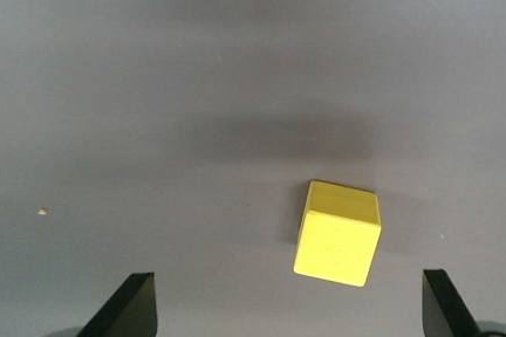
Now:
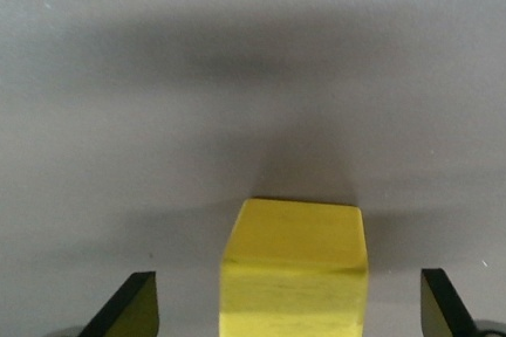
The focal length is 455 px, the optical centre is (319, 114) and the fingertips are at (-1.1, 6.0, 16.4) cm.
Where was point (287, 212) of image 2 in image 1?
[336, 192]
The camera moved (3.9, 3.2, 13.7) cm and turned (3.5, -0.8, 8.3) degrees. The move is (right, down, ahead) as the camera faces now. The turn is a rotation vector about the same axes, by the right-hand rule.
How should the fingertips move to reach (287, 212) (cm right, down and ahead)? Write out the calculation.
In image 1: (336, 192)
Lens distortion: small
Corrected for the turn = (336, 192) rotated by (-3.5, 0.8, -8.3) degrees = (356, 217)
Shift in x = 356 - 287 = 69 px
Pixels from centre = 356 - 319 = 37 px
Depth = (focal length · move right - pixels from centre · move ahead) / shift = (455 · 3.9 - 37 · 13.7) / 69 = (1774.5 - 506.9) / 69 = 1267.6 / 69 = 18.4 cm
Right of the camera = (x - centre x) · depth / focal length = (287 - 319) · 18.4 / 455 = -1.3 cm
Down from the camera = (y - centre y) · depth / focal length = (212 - 114) · 18.4 / 455 = 4.0 cm
From the fingertips = (right, down, depth) - fingertips = (-1.3, 4.0, 18.4) - (-1.1, 6.0, 16.4) = (-0.2, -2.0, 2.0) cm
Is that point where the fingertips would close? no
